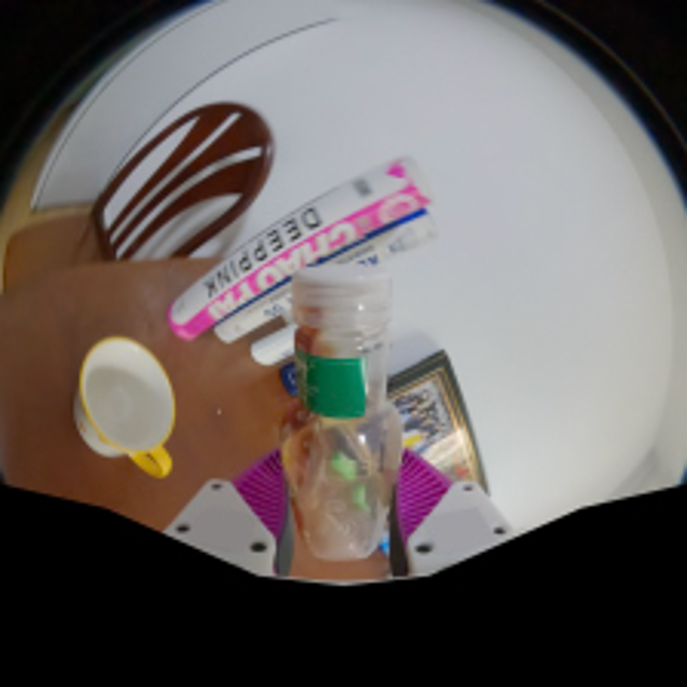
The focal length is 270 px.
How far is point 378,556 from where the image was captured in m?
0.550

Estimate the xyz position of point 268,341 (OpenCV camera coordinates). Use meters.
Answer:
(-0.146, 0.000, 0.496)

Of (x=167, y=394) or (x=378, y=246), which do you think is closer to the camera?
(x=167, y=394)

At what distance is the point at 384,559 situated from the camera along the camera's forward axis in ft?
1.858

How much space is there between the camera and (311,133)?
1.752 feet

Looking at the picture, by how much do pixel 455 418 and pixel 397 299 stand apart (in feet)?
1.174

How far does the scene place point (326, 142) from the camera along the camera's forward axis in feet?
1.774

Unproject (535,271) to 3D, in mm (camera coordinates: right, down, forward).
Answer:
(504, -187, 559)

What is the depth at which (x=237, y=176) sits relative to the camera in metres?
0.493

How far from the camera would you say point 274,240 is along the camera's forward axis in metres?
0.276

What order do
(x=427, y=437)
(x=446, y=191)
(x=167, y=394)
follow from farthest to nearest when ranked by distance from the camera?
(x=427, y=437), (x=446, y=191), (x=167, y=394)

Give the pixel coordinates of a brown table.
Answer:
(62,323)

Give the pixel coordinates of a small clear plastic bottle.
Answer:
(335,461)

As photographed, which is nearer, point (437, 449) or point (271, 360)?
point (271, 360)

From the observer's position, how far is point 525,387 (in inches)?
25.95

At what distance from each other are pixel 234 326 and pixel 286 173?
43.8 centimetres

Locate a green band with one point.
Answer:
[332, 387]

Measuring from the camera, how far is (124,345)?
17.1 centimetres

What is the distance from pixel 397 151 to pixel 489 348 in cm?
56.1

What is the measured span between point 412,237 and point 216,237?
0.572 meters
